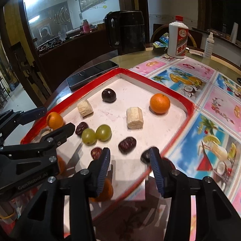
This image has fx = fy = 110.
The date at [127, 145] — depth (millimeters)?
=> It's 155 mm away.
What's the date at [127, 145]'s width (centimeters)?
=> Something like 2.8 cm.
